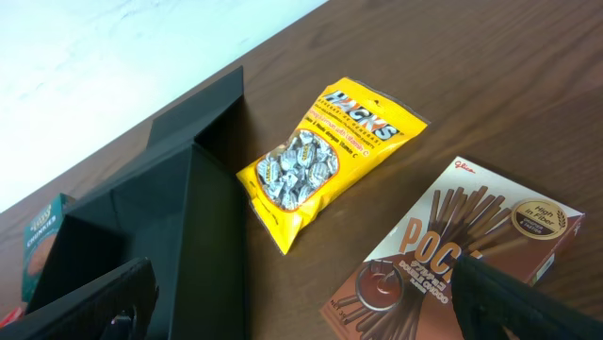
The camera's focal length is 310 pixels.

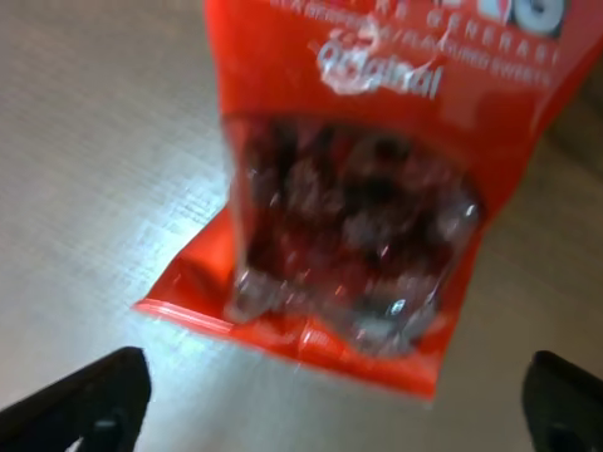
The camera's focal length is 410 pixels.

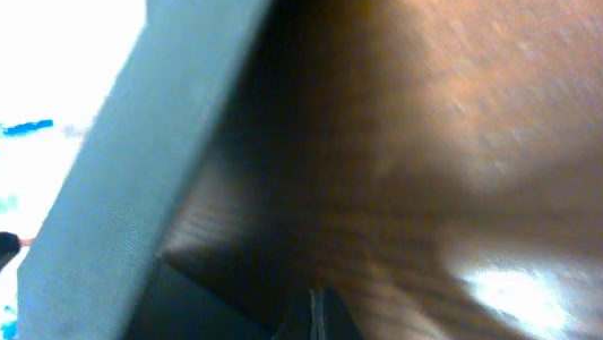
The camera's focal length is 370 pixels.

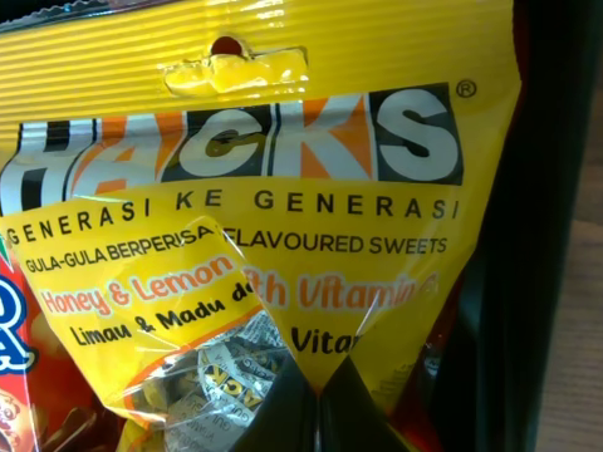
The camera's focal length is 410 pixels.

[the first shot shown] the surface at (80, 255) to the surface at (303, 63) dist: 35.9 cm
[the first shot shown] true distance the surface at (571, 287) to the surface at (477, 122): 13.1 cm
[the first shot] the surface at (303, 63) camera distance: 42.1 cm
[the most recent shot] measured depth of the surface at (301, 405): 6.8 cm
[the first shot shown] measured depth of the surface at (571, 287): 16.9 cm
